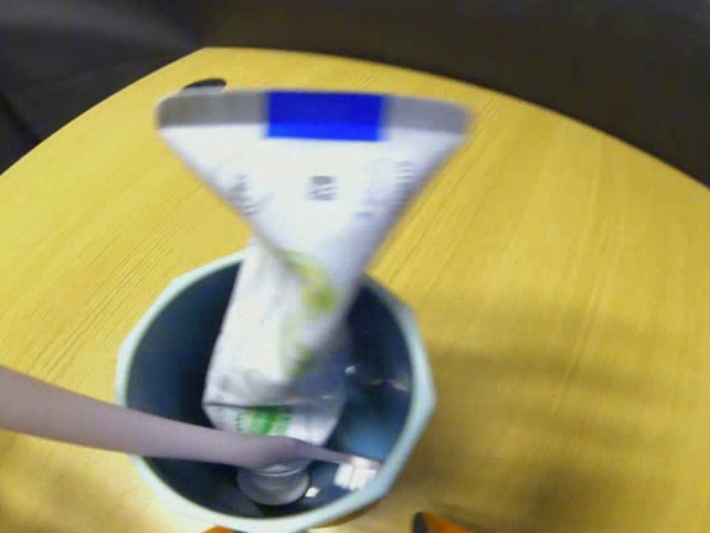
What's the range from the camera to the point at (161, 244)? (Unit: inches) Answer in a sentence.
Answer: The point at (161, 244) appears at a camera distance of 9.1 in.
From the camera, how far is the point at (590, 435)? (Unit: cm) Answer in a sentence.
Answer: The distance between the lens and the point at (590, 435) is 15.9 cm.
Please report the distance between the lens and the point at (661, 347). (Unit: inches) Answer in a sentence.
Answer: Measured from the camera, the point at (661, 347) is 7.3 in away.
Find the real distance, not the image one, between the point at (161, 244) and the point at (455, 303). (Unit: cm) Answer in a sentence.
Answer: Measured point to point, the point at (161, 244) and the point at (455, 303) are 16.8 cm apart.
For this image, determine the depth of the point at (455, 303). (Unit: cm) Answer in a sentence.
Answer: Relative to the camera, the point at (455, 303) sits at a depth of 20.3 cm.
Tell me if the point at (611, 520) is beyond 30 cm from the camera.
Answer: No
